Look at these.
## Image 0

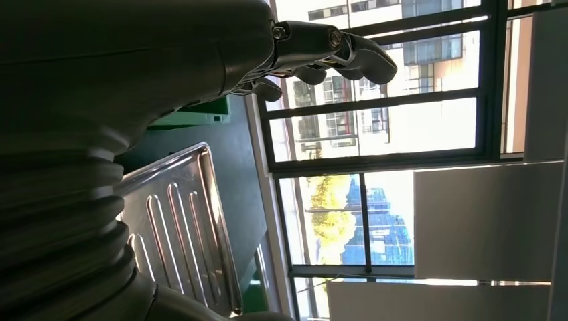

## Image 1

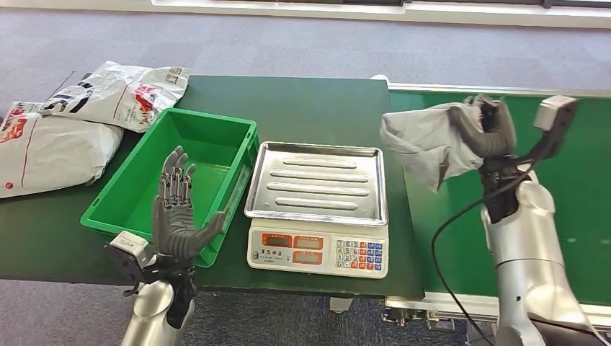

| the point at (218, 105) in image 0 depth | 44.3 centimetres |
